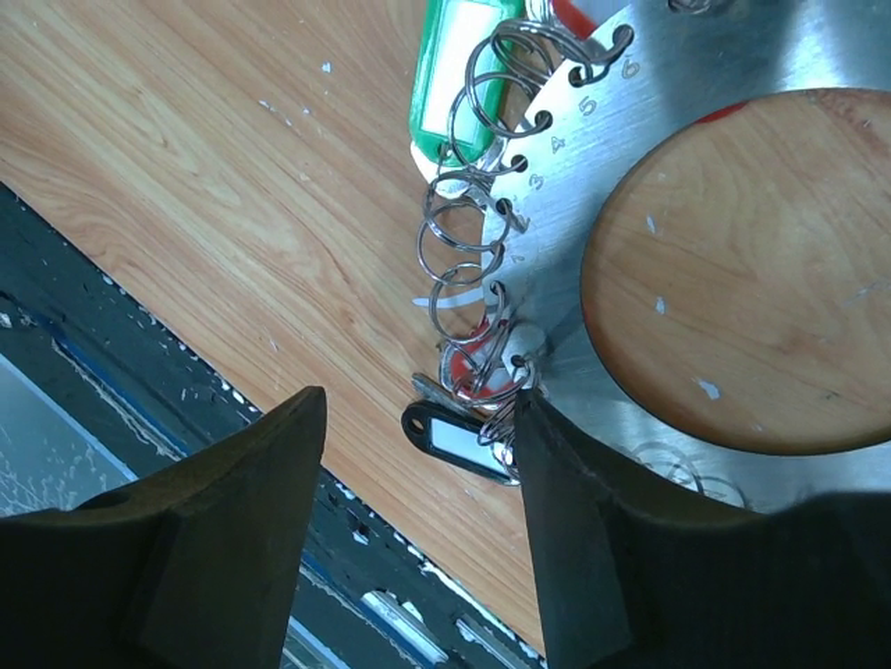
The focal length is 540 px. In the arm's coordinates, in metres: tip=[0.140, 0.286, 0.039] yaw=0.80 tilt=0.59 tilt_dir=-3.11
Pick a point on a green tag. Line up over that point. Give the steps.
Green tag: at (455, 24)
Going straight down, the gripper lands at: (457, 358)
Offset right in the picture ~ 0.001 m
Offset up in the picture ~ 0.091 m
Picture right, in the arm's axes = (cos(yaw), sin(yaw)) = (cos(0.80), sin(0.80)) = (0.697, 0.717)
Picture up, in the arm's axes = (-sin(yaw), cos(yaw)) = (-0.717, 0.697)
Move = offset right * picture right + offset up * picture up = 0.001 * (0.697, 0.717) + 0.091 * (-0.717, 0.697) = (-0.065, 0.064) m
Goal = tip + move = (0.140, 0.286) + (-0.065, 0.064) = (0.075, 0.350) m
Distance to move = sqrt((-0.065)**2 + 0.064**2) = 0.091 m
Lined up to begin with (within 0.02 m)? 0.091 >= 0.02, so no
